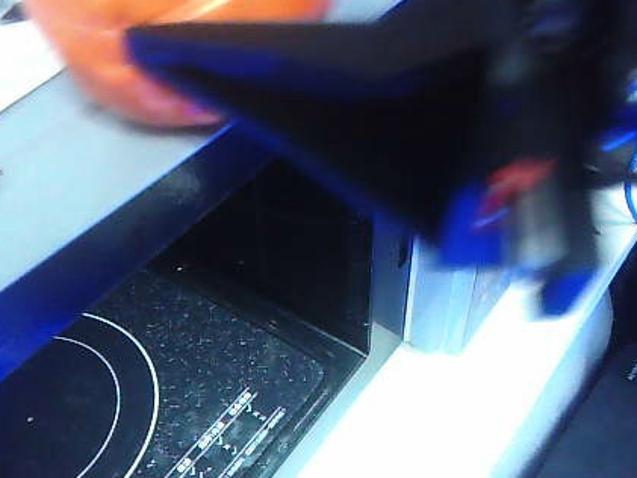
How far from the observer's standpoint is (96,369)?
0.405m

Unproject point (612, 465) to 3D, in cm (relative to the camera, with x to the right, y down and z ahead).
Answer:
(27.4, 21.2, 64.8)

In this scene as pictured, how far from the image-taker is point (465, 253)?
137 millimetres

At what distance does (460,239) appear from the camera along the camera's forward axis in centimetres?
13.5

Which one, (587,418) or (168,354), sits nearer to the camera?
(168,354)

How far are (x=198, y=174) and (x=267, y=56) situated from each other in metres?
0.066

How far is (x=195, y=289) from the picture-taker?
451 mm

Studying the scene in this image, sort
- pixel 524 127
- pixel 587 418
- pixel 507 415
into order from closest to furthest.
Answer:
1. pixel 524 127
2. pixel 507 415
3. pixel 587 418

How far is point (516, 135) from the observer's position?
0.113 metres

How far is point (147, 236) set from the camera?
189mm

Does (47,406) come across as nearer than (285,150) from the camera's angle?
No

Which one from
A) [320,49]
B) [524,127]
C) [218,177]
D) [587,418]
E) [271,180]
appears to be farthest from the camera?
[587,418]

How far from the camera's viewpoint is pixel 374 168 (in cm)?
15.3

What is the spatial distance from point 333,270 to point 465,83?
25.5 cm

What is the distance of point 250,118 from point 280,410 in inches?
10.45

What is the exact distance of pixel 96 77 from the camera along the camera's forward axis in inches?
6.63

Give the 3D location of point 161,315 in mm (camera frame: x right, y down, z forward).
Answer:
(-101, 49, 437)

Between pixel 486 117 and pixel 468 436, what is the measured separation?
1.051 ft

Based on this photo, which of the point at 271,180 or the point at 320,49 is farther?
the point at 271,180

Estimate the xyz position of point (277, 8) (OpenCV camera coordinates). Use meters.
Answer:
(-0.010, -0.054, 0.161)

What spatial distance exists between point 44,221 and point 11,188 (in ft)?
0.056

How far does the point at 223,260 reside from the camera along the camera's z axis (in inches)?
17.10

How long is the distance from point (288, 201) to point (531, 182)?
0.812ft
